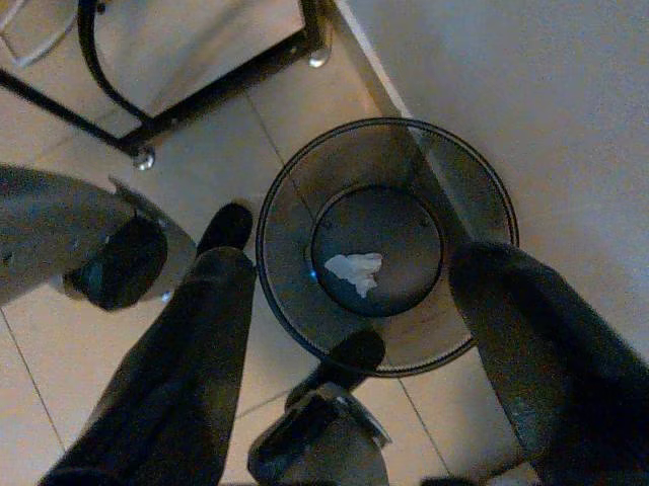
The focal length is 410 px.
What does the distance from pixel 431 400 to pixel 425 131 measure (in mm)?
392

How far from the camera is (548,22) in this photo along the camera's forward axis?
239mm

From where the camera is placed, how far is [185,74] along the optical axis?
0.63 meters

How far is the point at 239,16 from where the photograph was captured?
620mm

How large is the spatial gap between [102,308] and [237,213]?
33.9 centimetres

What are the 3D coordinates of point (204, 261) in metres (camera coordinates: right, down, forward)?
(-0.026, 0.005, 0.089)

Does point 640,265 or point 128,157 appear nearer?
point 640,265

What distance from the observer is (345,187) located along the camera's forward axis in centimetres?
61.3

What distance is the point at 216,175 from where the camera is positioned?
0.65 m

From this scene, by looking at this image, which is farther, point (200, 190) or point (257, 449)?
point (200, 190)

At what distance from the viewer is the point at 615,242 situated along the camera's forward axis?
278 millimetres

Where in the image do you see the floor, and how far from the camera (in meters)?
[61, 334], 0.661 meters

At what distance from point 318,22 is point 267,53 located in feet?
0.29

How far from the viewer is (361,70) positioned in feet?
2.04

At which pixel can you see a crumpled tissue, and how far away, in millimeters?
[353,267], 618 millimeters

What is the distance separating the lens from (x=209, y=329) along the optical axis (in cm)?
7.0

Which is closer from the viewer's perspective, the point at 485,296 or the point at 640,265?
the point at 485,296

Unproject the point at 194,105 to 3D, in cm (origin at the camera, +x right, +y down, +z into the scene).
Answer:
(-20.0, -20.4, 62.9)

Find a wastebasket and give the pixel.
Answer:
(477, 192)

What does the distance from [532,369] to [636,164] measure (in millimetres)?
219
